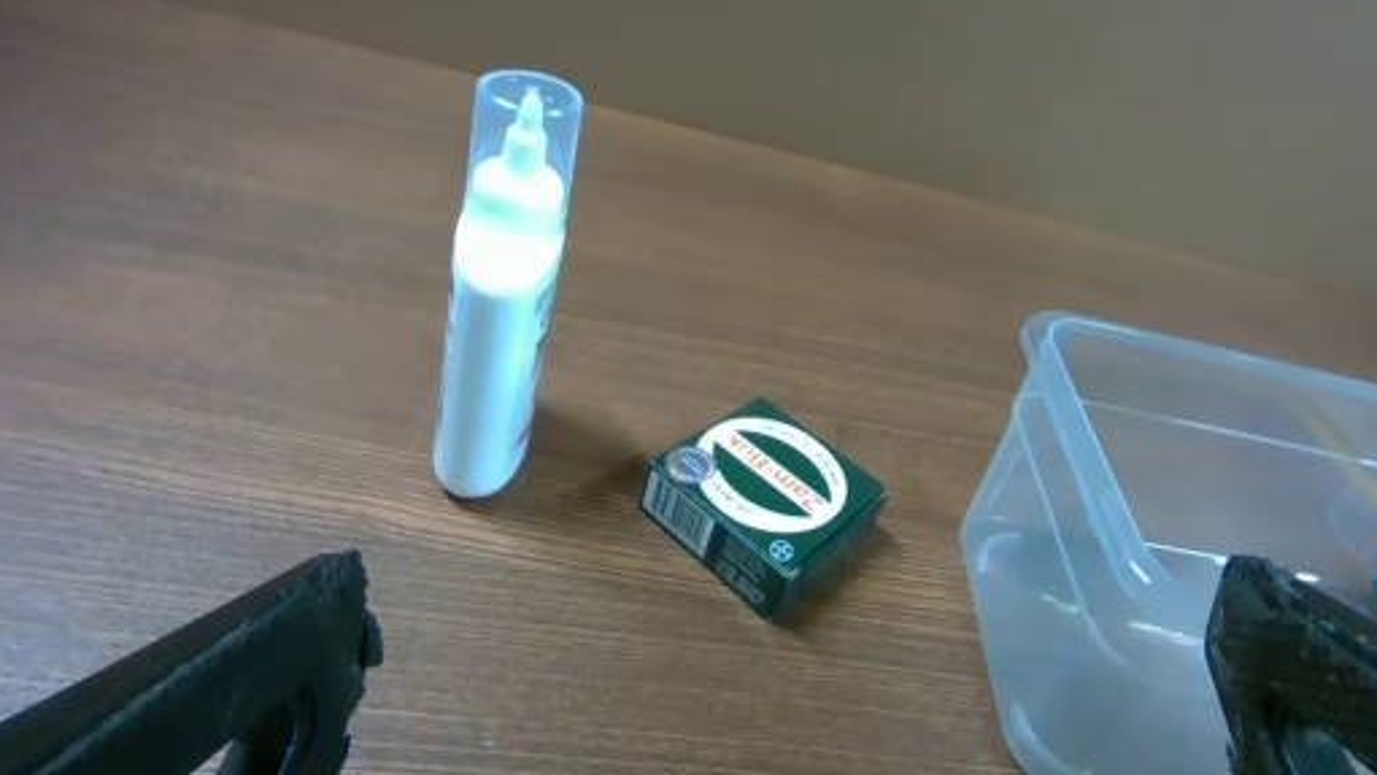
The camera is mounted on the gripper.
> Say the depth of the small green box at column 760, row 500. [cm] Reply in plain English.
The depth of the small green box at column 760, row 500 is 29.7 centimetres.
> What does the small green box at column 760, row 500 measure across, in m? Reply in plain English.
Width-wise, the small green box at column 760, row 500 comes in at 0.066 metres.
